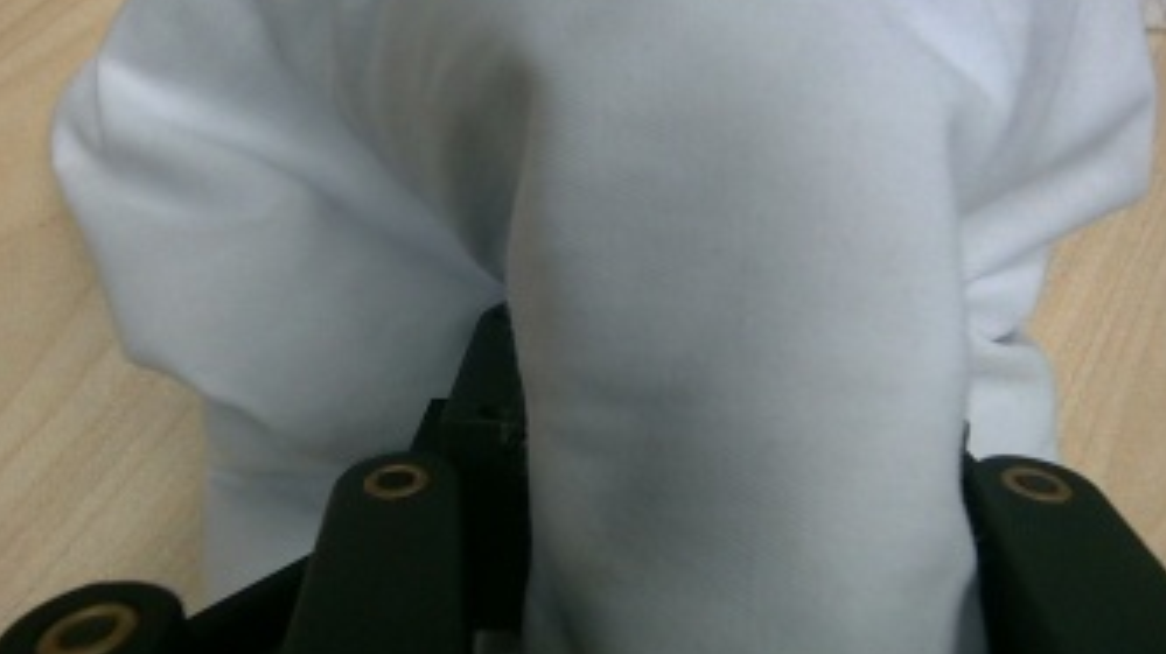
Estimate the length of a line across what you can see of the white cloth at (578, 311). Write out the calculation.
Real size ≈ 13.1 cm
Edge pixels: (117, 311), (1027, 311)
Size in pixels = 1027 - 117 = 910 px
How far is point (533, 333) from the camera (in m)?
0.065
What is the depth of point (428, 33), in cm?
7.7
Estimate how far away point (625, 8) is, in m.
0.064
